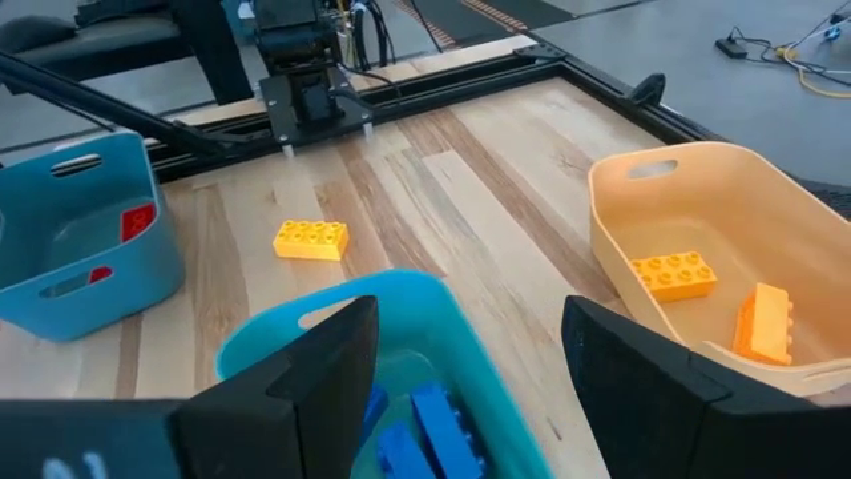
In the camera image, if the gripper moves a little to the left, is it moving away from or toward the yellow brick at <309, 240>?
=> toward
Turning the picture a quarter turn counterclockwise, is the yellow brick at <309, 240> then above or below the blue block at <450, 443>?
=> below
